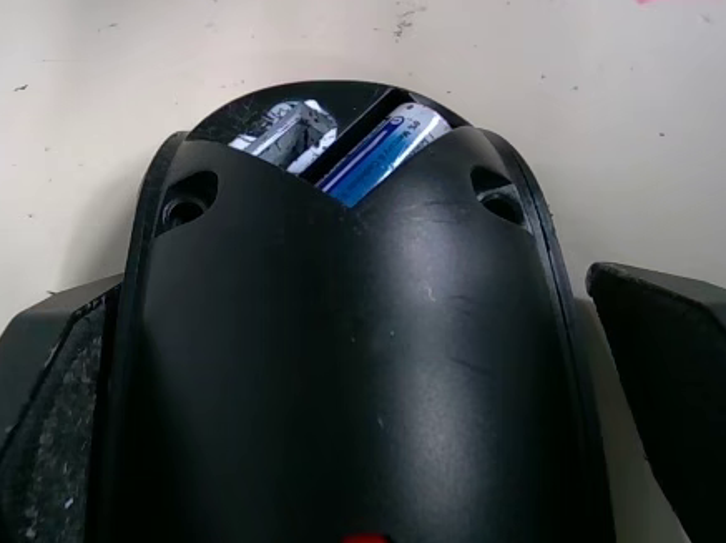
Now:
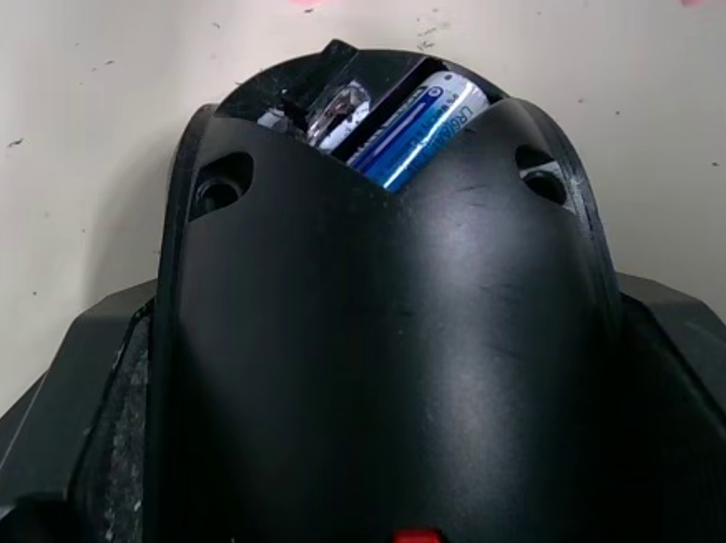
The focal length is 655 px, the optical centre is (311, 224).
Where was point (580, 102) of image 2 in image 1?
[542, 78]
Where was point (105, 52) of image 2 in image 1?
[109, 17]
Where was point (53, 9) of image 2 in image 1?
out of view
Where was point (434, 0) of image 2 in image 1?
out of view
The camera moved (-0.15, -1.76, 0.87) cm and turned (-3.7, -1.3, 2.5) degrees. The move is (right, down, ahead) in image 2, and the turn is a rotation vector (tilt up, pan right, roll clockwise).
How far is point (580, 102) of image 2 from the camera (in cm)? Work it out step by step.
Match in image 1: (542, 78)
Lens distortion: small
With the camera's turn undone = (542, 78) rotated by (3.7, 1.3, -2.5) degrees = (555, 21)
Disparity in y = 21 − 102 = -81 px
Pixels from centre = 21 − 224 = -203 px
Depth = (focal length × move down − pixels from centre × move ahead) / disparity = (655 × (-1.76) − (-203) × 0.87) / (-81) = (-1152.8 − (-176.61)) / (-81) = -976.19 / (-81) = 12.1 cm
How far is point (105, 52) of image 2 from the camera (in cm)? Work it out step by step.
Match in image 1: (109, 17)
Lens distortion: small
With the camera's turn undone = (109, 17) rotated by (3.7, 1.3, -2.5) degrees = (111, -20)
Disparity in y = -20 − 52 = -72 px
Pixels from centre = -20 − 224 = -244 px
Depth = (focal length × move down − pixels from centre × move ahead) / disparity = (655 × (-1.76) − (-244) × 0.87) / (-72) = (-1152.8 − (-212.28)) / (-72) = -940.52 / (-72) = 13.1 cm
